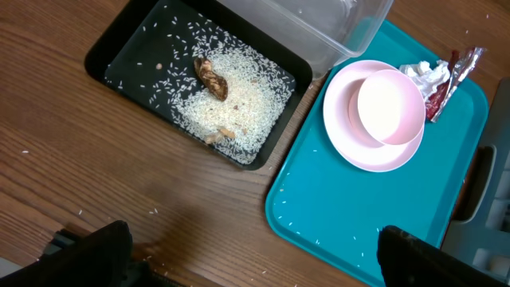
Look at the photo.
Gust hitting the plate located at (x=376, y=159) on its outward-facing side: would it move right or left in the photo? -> Left.
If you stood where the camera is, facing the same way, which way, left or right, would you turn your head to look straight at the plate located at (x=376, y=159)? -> Right.
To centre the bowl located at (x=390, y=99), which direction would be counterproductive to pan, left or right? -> Left.
